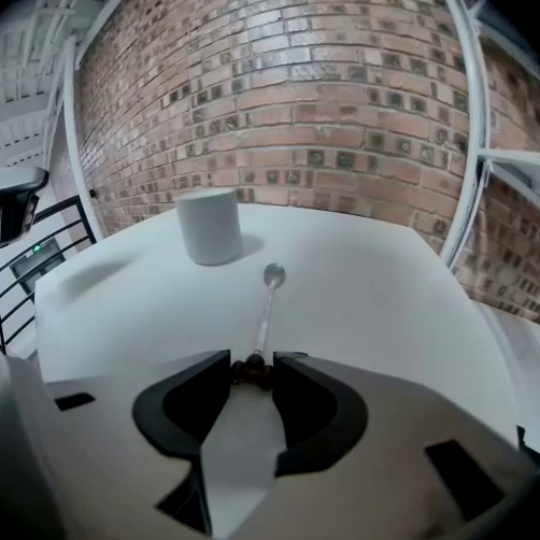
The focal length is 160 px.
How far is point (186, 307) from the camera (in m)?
0.17
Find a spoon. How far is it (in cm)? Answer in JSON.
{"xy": [273, 275], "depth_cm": 20.4}
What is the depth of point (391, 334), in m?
0.12
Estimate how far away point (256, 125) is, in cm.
38.5
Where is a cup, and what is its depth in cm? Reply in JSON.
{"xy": [205, 213], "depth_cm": 18.2}
